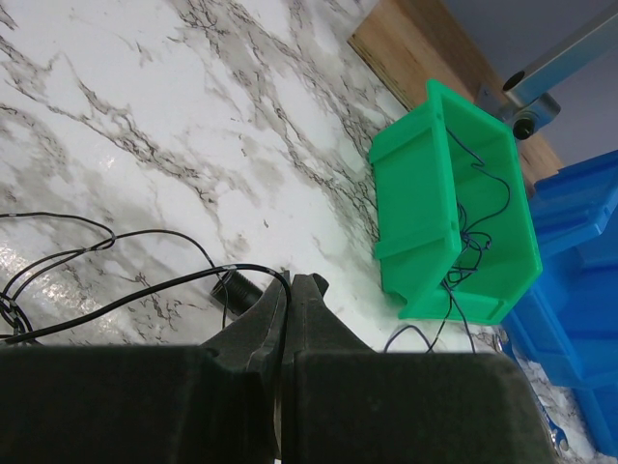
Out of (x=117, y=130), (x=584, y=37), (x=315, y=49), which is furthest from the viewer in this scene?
(x=584, y=37)

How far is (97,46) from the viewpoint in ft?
0.749

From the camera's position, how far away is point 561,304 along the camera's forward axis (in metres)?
0.461

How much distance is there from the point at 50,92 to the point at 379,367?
24.7 centimetres

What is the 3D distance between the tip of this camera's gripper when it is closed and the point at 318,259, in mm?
132

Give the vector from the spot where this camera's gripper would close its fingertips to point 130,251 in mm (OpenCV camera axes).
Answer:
(-93, -10, 58)

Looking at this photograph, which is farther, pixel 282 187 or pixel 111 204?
pixel 282 187

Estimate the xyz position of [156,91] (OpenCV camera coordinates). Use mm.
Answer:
(-100, -94, 244)

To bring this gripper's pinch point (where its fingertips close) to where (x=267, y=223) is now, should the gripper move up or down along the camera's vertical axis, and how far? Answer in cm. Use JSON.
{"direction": "up", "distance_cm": 2.8}

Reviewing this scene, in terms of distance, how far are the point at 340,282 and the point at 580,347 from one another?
28.7 cm

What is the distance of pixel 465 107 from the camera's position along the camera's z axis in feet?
1.029

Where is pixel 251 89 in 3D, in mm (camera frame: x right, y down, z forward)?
(-46, -113, 290)

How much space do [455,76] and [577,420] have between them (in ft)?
1.421

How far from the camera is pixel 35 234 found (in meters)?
0.184

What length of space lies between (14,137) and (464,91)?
46.6 cm

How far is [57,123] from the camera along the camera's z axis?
0.204 meters

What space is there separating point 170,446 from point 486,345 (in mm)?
398

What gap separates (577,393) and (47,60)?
23.01 inches

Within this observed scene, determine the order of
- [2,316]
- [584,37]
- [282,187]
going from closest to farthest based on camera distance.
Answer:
1. [2,316]
2. [282,187]
3. [584,37]

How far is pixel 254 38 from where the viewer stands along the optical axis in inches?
12.06

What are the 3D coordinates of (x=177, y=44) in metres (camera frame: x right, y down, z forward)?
(-0.094, -0.134, 0.262)

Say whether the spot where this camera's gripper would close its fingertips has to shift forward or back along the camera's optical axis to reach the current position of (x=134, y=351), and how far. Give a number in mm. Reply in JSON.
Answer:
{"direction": "back", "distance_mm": 115}

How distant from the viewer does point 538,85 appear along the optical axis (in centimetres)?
42.0

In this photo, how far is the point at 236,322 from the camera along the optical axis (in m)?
0.094

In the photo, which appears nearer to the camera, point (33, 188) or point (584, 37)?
point (33, 188)

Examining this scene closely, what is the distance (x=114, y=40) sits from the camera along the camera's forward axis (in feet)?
0.775

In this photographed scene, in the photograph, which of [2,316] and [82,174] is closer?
[2,316]
